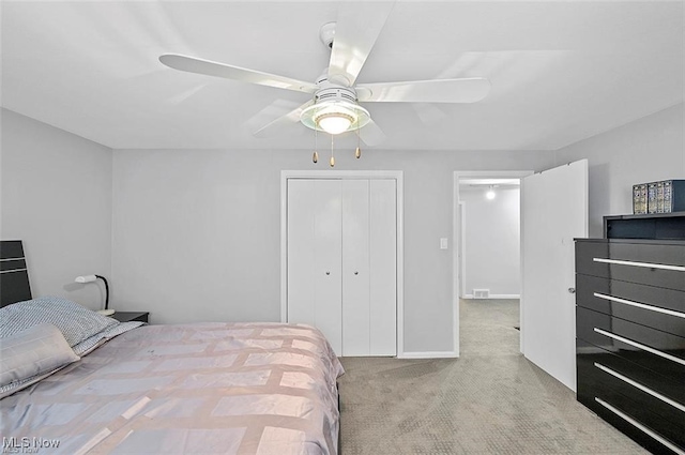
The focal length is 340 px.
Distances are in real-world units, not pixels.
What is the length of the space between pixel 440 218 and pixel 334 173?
128cm

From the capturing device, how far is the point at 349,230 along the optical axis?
3.74m

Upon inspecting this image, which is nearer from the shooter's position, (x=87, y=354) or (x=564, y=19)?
(x=564, y=19)

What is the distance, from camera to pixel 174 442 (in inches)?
49.5

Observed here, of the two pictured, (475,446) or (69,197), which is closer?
(475,446)

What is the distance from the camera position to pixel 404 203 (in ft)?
12.3

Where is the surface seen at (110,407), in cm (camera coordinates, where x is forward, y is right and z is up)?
(149, -102, -79)

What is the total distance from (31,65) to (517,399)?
397cm

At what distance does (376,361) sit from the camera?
3.60m

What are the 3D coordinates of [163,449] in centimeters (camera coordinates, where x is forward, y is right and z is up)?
(123, -65, -81)

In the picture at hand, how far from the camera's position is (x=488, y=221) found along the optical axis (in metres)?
7.05

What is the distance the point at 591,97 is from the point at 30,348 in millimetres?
3650

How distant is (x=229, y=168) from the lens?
3.71 m

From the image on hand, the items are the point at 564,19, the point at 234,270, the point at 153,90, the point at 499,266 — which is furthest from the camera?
the point at 499,266

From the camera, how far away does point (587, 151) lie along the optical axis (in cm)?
326

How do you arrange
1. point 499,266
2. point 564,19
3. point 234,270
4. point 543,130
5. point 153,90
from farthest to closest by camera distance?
1. point 499,266
2. point 234,270
3. point 543,130
4. point 153,90
5. point 564,19

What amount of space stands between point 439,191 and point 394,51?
232 centimetres

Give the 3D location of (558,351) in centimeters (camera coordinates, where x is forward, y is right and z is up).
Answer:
(315, 201, -116)

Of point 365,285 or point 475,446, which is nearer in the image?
point 475,446

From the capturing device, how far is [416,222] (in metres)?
3.75

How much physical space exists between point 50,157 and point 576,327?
460 cm

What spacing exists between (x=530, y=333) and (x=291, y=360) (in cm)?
286

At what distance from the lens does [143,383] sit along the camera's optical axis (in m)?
1.72
